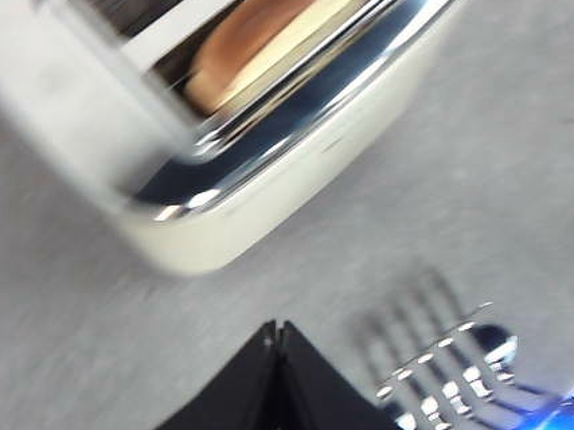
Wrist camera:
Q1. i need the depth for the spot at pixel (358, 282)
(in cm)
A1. 44.5cm from the camera.

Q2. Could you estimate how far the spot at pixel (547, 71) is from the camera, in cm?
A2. Depth: 49.7cm.

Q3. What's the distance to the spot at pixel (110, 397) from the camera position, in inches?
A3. Roughly 16.3in from the viewpoint.

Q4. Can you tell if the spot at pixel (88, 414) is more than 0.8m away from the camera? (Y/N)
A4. N

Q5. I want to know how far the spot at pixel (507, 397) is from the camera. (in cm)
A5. 42.6cm, roughly.

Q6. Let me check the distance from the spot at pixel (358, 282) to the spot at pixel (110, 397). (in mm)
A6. Around 190mm, point to point.

